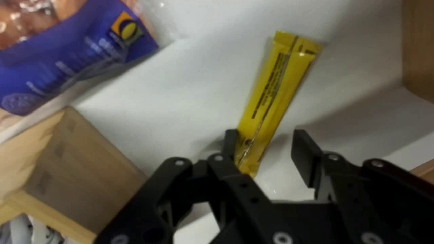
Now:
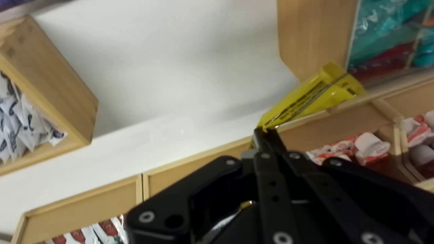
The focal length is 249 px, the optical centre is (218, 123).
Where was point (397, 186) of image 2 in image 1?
on the gripper
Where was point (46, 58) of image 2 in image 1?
[96, 162]
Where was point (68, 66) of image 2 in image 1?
[124, 160]
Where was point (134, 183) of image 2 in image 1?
out of view
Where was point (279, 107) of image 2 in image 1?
moved
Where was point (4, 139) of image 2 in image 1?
out of view
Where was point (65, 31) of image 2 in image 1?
[117, 115]
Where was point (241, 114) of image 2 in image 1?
hidden
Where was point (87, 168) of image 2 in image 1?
out of view
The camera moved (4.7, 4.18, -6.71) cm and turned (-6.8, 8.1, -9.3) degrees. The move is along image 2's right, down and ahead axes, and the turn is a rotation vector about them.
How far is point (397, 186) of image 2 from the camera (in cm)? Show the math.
Same point in image 1: it moves with the camera, so can't triangulate
Depth by eye ≈ 10.2 cm
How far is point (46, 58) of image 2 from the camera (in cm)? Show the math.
Same point in image 1: (96, 162)
Lens distortion: small
With the camera's turn undone = (96, 162) rotated by (6.8, -8.1, 9.3) degrees = (47, 110)
Shift in y = 110 - 58 = 52 px
Pixels from centre = 110 - 123 = -13 px
Depth = (focal length · move down - pixels from centre · move ahead) / shift = (249 · 4.18 - (-13) · (-6.71)) / 52 = (1040.82 - 87.23) / 52 = 953.59 / 52 = 18.3 cm
